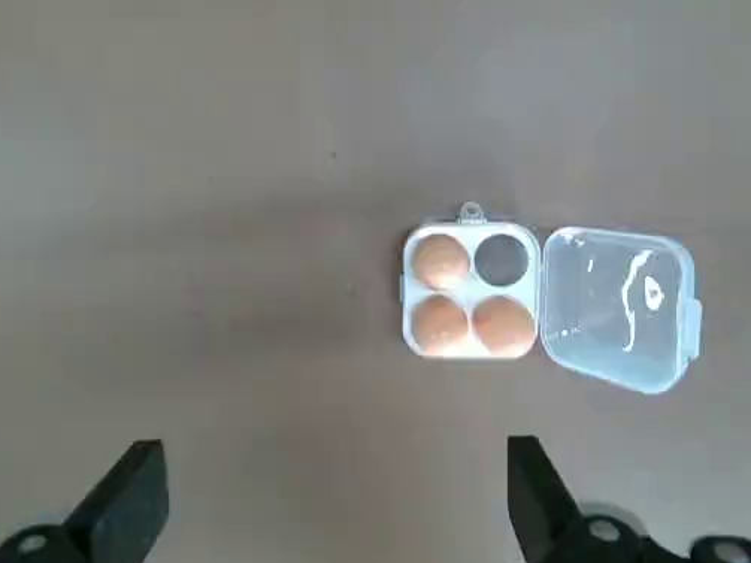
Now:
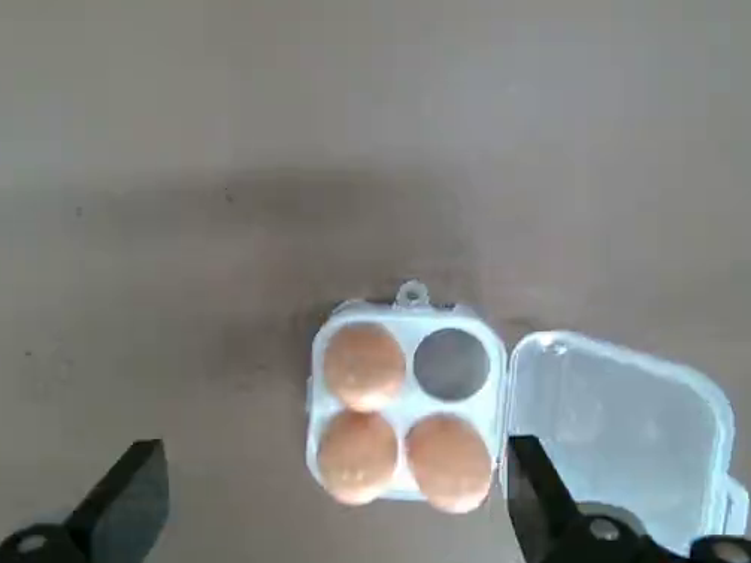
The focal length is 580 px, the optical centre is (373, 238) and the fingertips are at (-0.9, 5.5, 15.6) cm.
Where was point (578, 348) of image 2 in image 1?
[592, 239]
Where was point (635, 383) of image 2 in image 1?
[629, 254]
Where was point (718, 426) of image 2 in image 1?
[682, 269]
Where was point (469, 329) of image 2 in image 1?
[512, 234]
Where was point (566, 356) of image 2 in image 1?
[584, 246]
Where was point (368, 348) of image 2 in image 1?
[443, 249]
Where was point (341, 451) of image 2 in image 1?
[429, 321]
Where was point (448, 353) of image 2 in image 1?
[499, 251]
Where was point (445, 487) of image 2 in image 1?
[504, 341]
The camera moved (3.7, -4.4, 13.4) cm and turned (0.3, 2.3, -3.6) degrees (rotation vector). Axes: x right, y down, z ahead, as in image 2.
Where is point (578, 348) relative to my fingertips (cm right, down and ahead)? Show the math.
In image 1: (592, 239)
Lens distortion: small
Without the rotation = (592, 239) rotated by (-0.3, -2.3, 3.6) degrees = (565, 255)
Disparity in y = 255 − 348 = -93 px
Pixels from centre = 255 − 238 = 17 px
Depth = (focal length × move down − pixels from centre × move ahead) / disparity = (580 × (-4.4) − 17 × 13.4) / (-93) = (-2552 − 227.8) / (-93) = -2779.8 / (-93) = 29.9 cm
Right of the camera = (x − centre x) × depth / focal length = (578 − 373) × 29.9 / 580 = 10.6 cm
Down from the camera = (y − centre y) × depth / focal length = (348 − 238) × 29.9 / 580 = 5.7 cm
From the fingertips = (right, down, depth) − fingertips = (10.6, 5.7, 29.9) − (-0.9, 5.5, 15.6) = (11.5, 0.2, 14.3) cm
If I closed now, would that point be between the fingertips? no
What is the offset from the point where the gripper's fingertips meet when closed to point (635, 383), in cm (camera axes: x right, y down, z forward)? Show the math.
In image 1: (629, 254)
Lens distortion: small
Without the rotation = (629, 254) rotated by (-0.3, -2.3, 3.6) degrees = (600, 272)
Disparity in y = 272 − 383 = -111 px
Pixels from centre = 272 − 238 = 34 px
Depth = (focal length × move down − pixels from centre × move ahead) / disparity = (580 × (-4.4) − 34 × 13.4) / (-111) = (-2552 − 455.6) / (-111) = -3007.6 / (-111) = 27.1 cm
Right of the camera = (x − centre x) × depth / focal length = (635 − 373) × 27.1 / 580 = 12.2 cm
Down from the camera = (y − centre y) × depth / focal length = (383 − 238) × 27.1 / 580 = 6.8 cm
From the fingertips = (right, down, depth) − fingertips = (12.2, 6.8, 27.1) − (-0.9, 5.5, 15.6) = (13.1, 1.3, 11.5) cm
If I closed now, would that point be between the fingertips? no
